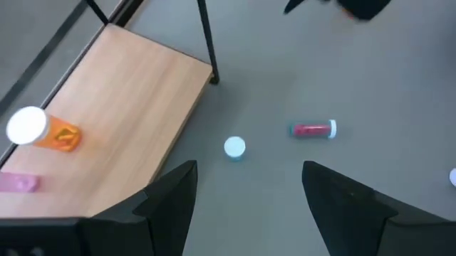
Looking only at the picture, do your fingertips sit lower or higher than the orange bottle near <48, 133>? In the picture, the fingertips appear lower than the orange bottle near <48, 133>.
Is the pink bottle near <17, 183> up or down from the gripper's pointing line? Go down.
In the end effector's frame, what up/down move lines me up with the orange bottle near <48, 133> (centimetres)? It's 3.8 cm down in the gripper's frame.
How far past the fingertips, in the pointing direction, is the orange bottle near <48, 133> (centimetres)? 14.9 cm in the pointing direction.
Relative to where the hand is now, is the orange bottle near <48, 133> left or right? Pretty sure it's left.
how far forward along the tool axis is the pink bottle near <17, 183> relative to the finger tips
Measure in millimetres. 144 mm more.
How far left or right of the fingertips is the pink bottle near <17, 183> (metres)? Approximately 0.272 m to the left.
